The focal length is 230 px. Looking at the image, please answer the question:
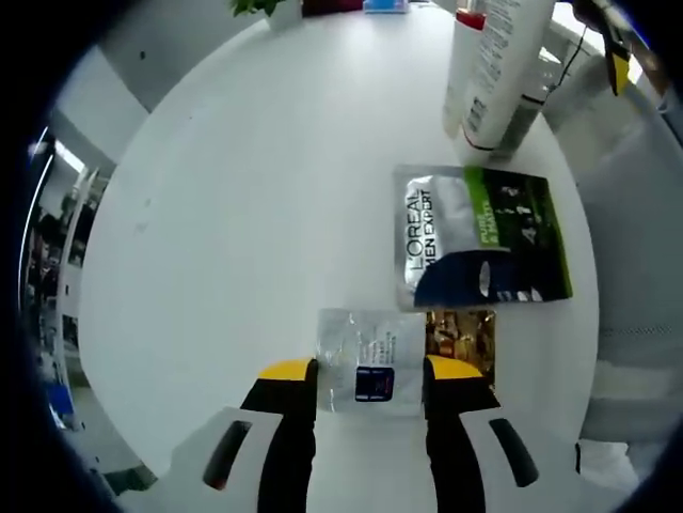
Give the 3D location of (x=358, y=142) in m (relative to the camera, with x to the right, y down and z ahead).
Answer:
(-0.004, -0.114, 0.193)

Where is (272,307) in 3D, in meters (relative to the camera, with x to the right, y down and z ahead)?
(-0.069, 0.034, 0.162)

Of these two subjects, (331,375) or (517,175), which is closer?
(331,375)

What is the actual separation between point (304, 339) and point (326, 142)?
0.18 meters

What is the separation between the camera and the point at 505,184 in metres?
0.16

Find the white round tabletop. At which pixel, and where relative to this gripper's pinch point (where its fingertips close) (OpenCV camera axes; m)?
(245, 214), offset (-0.106, -0.096, 0.064)

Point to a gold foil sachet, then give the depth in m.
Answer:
[462, 340], 0.139 m

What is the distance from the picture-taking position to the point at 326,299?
159mm

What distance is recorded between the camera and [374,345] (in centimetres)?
12.3

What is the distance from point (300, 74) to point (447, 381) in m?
0.41

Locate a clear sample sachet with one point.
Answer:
(368, 360)

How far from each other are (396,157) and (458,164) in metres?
0.06

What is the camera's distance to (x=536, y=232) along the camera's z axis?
0.15 m

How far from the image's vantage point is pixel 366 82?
225 mm

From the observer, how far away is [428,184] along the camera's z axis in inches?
6.76

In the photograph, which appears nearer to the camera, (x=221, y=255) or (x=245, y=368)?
(x=245, y=368)

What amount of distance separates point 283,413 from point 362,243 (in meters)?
0.13

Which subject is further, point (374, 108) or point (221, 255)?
point (374, 108)

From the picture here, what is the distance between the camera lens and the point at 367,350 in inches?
4.81

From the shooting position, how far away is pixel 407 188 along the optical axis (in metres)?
0.17
